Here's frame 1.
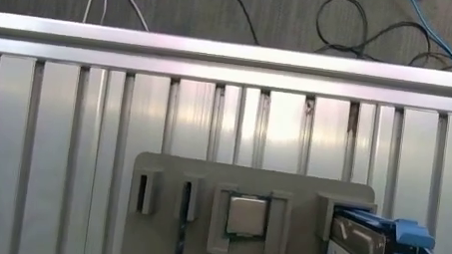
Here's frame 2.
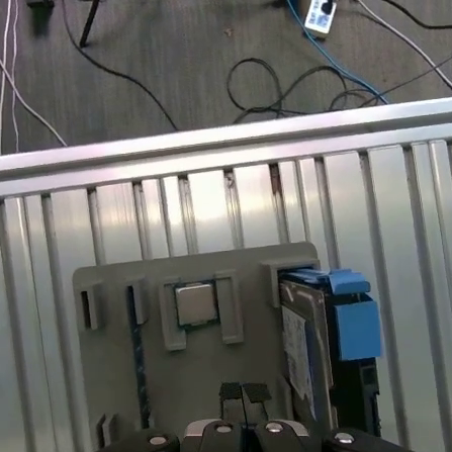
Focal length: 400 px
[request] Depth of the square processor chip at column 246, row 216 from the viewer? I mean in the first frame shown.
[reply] 12.9 inches
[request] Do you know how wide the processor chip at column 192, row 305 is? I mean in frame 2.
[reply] 1.3 inches
